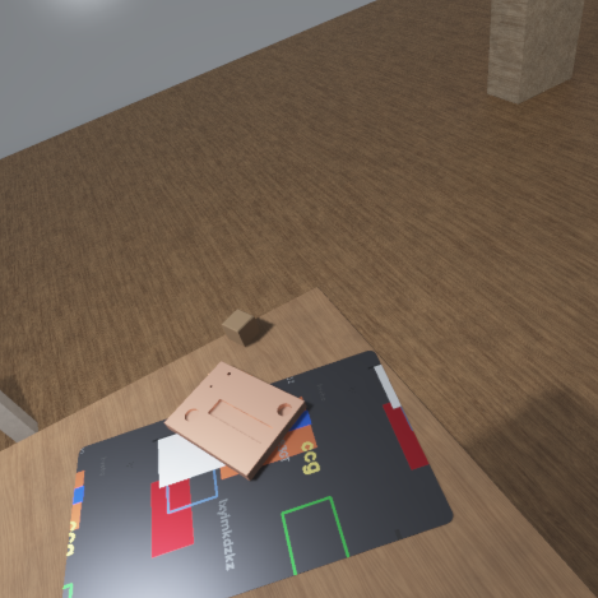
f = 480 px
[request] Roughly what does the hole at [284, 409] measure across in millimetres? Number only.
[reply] 20
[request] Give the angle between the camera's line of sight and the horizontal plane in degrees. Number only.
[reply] 41
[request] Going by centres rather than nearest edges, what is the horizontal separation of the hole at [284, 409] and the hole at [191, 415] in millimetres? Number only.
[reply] 128
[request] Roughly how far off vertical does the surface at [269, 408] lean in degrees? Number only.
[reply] 90
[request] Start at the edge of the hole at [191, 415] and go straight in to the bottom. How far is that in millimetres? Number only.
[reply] 4
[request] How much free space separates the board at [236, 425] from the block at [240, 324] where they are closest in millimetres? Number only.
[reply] 43
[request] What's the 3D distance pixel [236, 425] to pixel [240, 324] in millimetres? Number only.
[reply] 158
